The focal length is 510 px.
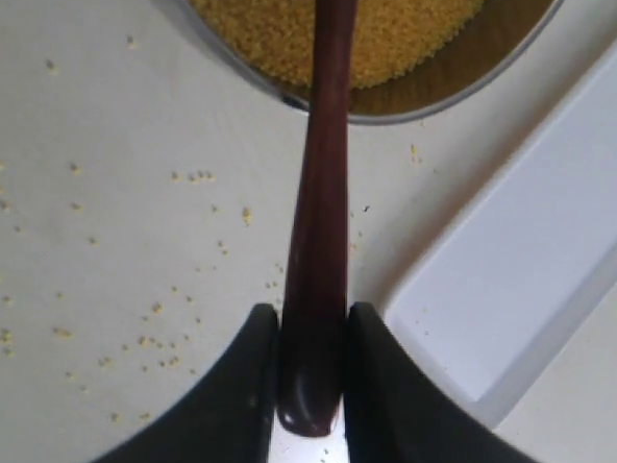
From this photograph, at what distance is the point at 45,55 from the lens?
0.14 metres

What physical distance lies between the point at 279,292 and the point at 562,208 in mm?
201

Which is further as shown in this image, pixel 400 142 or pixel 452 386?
pixel 452 386

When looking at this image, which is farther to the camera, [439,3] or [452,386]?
[452,386]

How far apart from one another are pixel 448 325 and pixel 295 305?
22.4 cm

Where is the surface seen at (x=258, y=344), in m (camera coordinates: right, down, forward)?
(-0.009, 0.021, 0.096)

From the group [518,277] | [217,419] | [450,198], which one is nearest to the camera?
[217,419]

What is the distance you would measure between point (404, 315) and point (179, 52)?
7.17 inches

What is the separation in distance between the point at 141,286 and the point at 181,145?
0.175 feet

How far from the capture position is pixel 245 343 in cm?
9.7

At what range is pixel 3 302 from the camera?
163mm

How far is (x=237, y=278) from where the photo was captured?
0.682 feet

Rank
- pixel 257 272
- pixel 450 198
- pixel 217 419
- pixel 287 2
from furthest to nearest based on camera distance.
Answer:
pixel 450 198 > pixel 257 272 > pixel 287 2 > pixel 217 419

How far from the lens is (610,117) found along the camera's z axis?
306mm

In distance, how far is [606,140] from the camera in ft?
1.03

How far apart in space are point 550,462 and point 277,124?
47.8 centimetres

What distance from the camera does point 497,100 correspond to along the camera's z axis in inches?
9.73

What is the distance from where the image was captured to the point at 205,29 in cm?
9.3

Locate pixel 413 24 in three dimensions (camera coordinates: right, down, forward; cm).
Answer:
(2.9, -5.8, 14.2)

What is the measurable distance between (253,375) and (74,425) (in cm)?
14.3

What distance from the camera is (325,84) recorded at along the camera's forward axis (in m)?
0.11

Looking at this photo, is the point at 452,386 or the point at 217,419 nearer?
the point at 217,419

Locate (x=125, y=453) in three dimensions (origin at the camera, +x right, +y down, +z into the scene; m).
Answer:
(-0.022, 0.027, 0.065)
